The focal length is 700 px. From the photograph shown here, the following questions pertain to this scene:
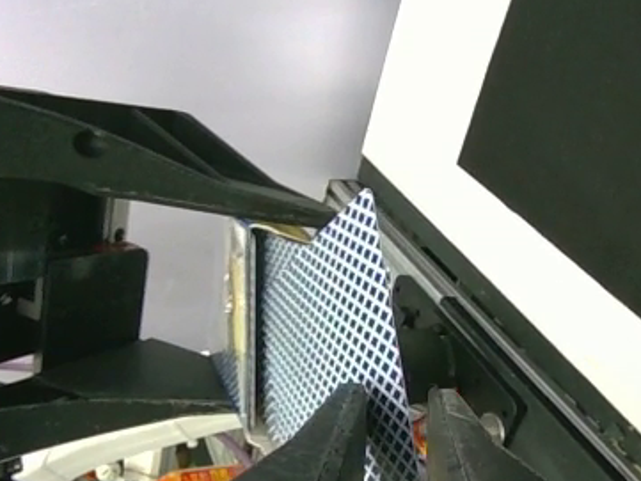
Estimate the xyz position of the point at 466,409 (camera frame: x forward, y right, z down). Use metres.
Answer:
(0.120, 0.026, 0.030)

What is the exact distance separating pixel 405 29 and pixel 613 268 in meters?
0.343

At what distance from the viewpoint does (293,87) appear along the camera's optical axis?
740 millimetres

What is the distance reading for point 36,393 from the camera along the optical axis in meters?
0.236

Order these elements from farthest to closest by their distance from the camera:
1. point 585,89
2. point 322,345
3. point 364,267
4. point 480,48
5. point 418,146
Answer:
1. point 418,146
2. point 480,48
3. point 585,89
4. point 322,345
5. point 364,267

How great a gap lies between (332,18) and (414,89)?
5.05 inches

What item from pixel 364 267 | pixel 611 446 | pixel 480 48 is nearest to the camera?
pixel 364 267

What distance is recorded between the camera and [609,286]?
1.387 feet

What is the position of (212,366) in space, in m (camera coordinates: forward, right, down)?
(0.273, -0.041, 0.049)

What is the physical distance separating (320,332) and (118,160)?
0.283 ft

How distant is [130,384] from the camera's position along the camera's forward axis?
0.250 metres

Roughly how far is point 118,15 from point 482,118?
0.332 metres

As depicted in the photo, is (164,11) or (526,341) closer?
(526,341)

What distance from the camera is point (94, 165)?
0.720 ft

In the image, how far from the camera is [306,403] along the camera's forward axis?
7.41 inches

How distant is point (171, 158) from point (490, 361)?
0.351 metres

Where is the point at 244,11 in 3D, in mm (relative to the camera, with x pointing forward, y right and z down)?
(688, -68, -212)

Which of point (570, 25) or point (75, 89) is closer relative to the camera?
point (570, 25)

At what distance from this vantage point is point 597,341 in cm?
42.9

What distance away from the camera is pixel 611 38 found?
1.420 ft

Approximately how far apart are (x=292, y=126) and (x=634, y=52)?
40.7 cm

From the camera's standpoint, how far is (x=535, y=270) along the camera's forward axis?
1.603ft

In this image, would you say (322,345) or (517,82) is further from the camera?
(517,82)
